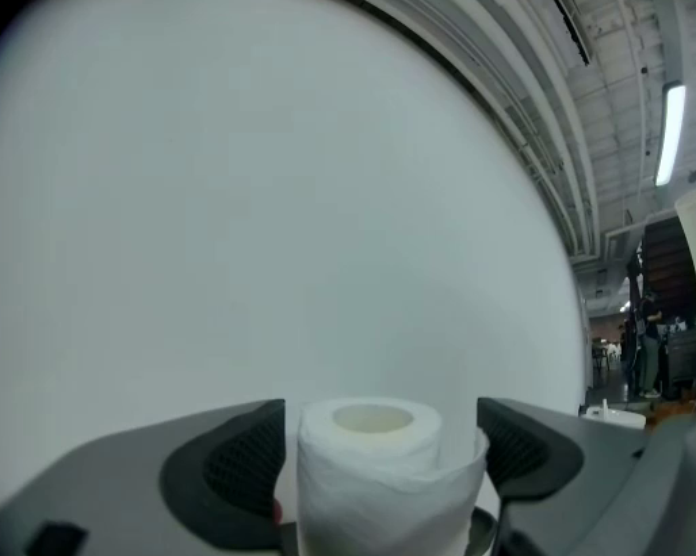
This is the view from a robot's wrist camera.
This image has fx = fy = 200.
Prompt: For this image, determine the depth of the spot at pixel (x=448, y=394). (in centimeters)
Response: The spot at pixel (x=448, y=394) sits about 16.9 centimeters away.

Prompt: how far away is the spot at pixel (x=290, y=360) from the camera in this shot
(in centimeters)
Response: Close to 11.6 centimeters.

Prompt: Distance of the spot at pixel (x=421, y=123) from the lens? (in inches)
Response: 11.5 inches.

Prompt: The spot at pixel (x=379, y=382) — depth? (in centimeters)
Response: The spot at pixel (x=379, y=382) sits about 13.9 centimeters away.

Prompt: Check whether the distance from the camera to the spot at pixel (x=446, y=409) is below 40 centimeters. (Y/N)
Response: Y

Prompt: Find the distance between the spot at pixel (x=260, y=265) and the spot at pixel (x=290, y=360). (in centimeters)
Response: Roughly 6.0 centimeters.

